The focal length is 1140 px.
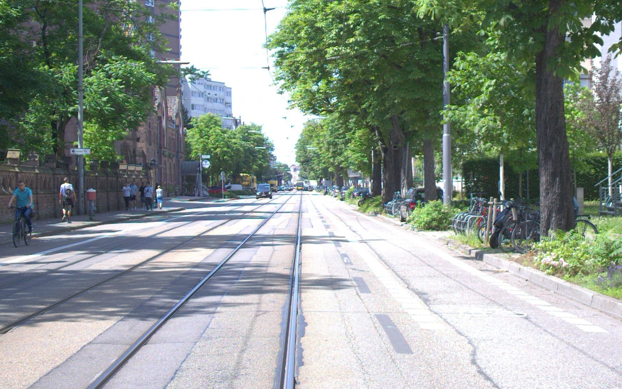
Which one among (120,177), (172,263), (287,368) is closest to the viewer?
(287,368)

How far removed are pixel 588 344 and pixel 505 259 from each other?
11.4 meters

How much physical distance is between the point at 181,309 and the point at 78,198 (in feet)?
109

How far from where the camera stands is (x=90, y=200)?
56.6m

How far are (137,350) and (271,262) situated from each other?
12127mm

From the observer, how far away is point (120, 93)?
62738 mm

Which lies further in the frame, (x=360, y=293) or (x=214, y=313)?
(x=360, y=293)

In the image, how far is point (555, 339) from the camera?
38.8 feet

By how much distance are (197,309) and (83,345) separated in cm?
337

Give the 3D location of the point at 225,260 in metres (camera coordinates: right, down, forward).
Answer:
(-1.78, 1.36, 23.80)

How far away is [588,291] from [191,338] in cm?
705

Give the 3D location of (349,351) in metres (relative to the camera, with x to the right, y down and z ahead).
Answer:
(0.36, 1.45, 10.59)

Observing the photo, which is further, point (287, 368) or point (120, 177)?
point (120, 177)

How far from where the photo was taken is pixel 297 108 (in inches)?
2870

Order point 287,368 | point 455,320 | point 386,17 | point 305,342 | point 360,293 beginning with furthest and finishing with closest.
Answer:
1. point 386,17
2. point 360,293
3. point 455,320
4. point 305,342
5. point 287,368

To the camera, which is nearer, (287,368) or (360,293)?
(287,368)

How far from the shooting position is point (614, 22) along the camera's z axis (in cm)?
1948

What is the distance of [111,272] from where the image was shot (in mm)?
20796

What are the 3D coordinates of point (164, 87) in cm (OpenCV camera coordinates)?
(-890, -645, 6947)

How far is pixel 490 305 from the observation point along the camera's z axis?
15.1 metres

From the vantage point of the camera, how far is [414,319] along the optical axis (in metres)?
13.2

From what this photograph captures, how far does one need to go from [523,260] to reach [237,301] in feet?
28.3

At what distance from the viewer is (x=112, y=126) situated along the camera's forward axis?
210 ft
